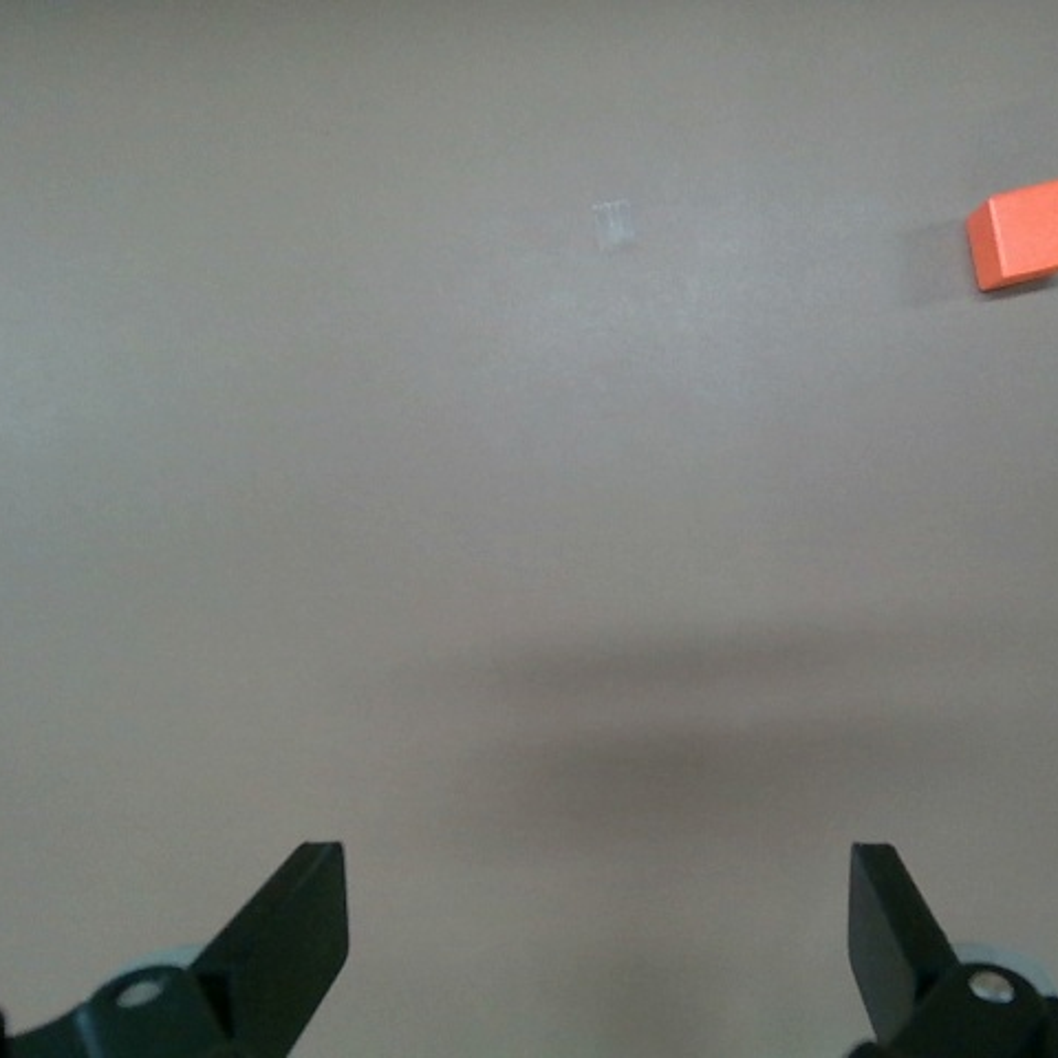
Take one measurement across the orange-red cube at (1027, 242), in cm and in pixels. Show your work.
Actual size ≈ 5.2 cm
Edges: (1016, 191), (1035, 277)
Apparent size = √((1035 − 1016)² + (277 − 191)²) = 88 px
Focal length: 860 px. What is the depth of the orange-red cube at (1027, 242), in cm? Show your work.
Depth = focal length × actual size / apparent size = 860 × 5.2 / 88 = 50.8 cm
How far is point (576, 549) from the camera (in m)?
0.592
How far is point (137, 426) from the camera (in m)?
0.598
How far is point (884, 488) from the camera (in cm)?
57.5
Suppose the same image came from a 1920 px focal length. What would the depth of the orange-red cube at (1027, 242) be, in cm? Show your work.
Depth = focal length × actual size / apparent size = 1920 × 5.2 / 88 = 113.5 cm
